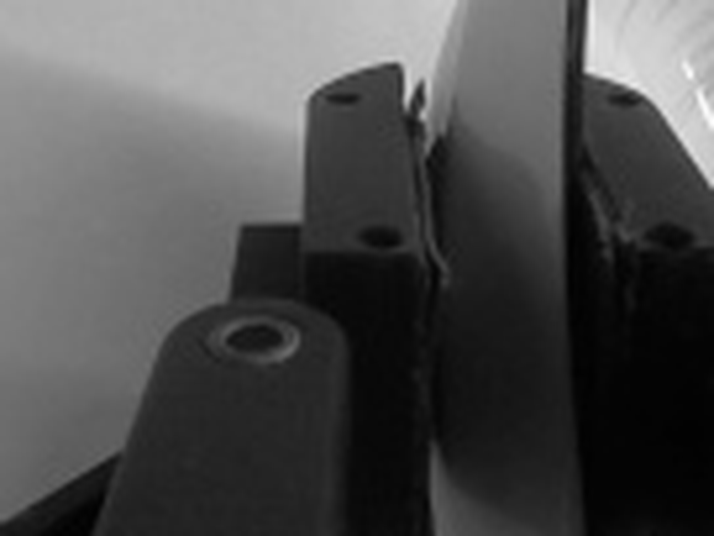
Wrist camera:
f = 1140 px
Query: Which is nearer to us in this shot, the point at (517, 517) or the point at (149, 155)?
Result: The point at (517, 517)
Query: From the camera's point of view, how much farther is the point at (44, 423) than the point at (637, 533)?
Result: About 73 mm
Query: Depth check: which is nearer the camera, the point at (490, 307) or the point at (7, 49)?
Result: The point at (490, 307)
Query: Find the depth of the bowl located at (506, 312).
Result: About 87 mm
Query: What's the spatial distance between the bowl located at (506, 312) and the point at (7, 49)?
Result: About 104 mm
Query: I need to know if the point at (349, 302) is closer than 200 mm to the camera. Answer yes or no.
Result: Yes
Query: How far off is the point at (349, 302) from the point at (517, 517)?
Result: About 19 mm
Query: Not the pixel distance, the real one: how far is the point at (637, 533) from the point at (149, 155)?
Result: About 121 mm
